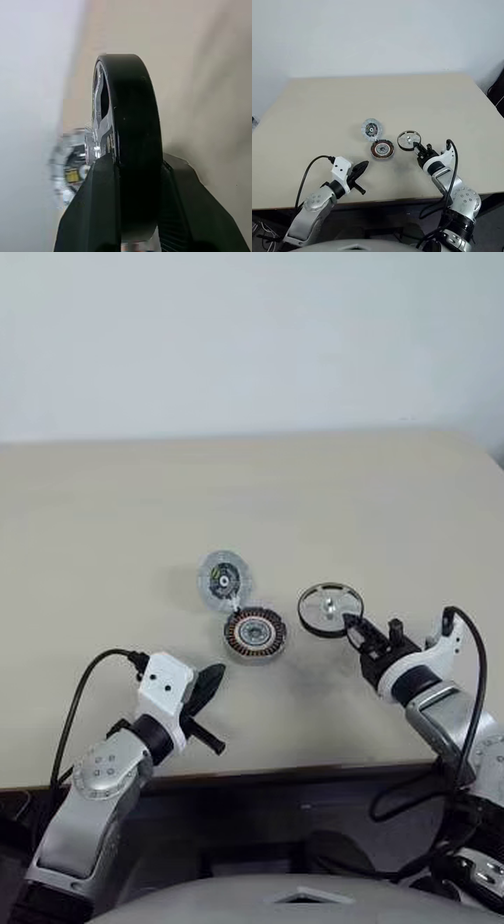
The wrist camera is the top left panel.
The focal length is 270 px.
Input: I'd like the distance from the camera to the spot at (221, 30). In millimetres, please.
Output: approx. 176 mm
Input: I'm wondering how far the rotor near (127, 138) is from the spot at (226, 28). In millimetres, please.
Output: approx. 130 mm
Input: Along the viewing direction, how far away is the spot at (139, 100) in millimetres?
Output: approx. 81 mm
Input: How far does the rotor near (127, 138) lie from the point of view of this shot in millimetres?
Output: approx. 77 mm
Input: Distance from camera: which is greater, the spot at (226, 28) or the spot at (251, 165)?
Output: the spot at (226, 28)
Input: Checking: how far is the spot at (121, 133) from my camera right now in millimetres?
Output: approx. 77 mm
